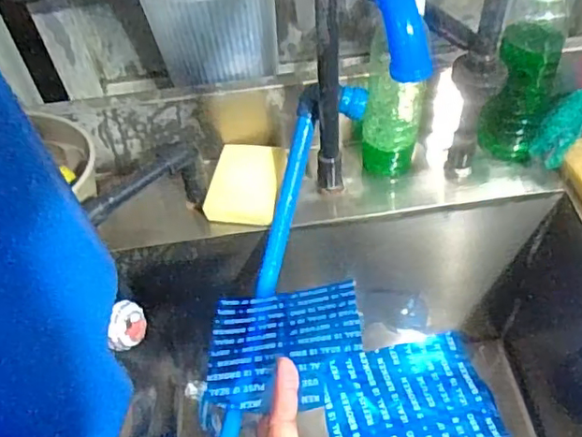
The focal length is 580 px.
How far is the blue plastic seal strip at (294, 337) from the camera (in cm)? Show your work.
Opposite edges: (208, 347), (363, 346)
Real size ~ 10.1 cm
Size in the image = sqrt((363 - 208)**2 + (347 - 346)**2) = 155 px
Distance from the camera = focal length * real size / size in the image = 580 * 10.1 / 155 = 37.8 cm
